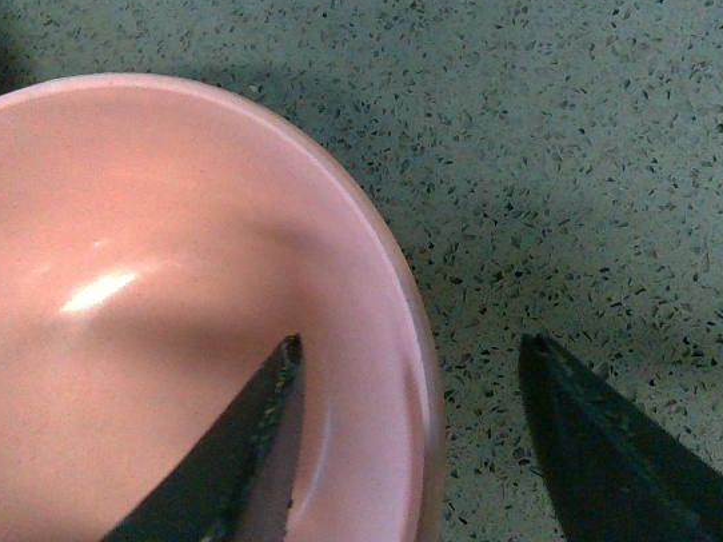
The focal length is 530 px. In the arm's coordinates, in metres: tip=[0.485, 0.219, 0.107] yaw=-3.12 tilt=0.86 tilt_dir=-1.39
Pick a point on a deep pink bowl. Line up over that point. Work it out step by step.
Deep pink bowl: pixel (123, 303)
Going straight down, the gripper lands at: (391, 347)
Offset right in the image: about -0.083 m
Offset up in the image: about 0.017 m
Image right, in the arm's axes = (cos(yaw), sin(yaw)) = (cos(-3.12), sin(-3.12)) = (-1.000, -0.022)
Image up, in the arm's axes = (-sin(yaw), cos(yaw)) = (0.022, -1.000)
Move = offset right * image right + offset up * image up = -0.083 * (-1.000, -0.022) + 0.017 * (0.022, -1.000) = (0.083, -0.015) m
Goal = tip + move = (0.485, 0.219) + (0.083, -0.015) = (0.568, 0.204) m
Length of the move = sqrt(0.083^2 + (-0.015)^2) = 0.084 m
Lined up already (within 0.02 m)? 0.084 >= 0.02, so no
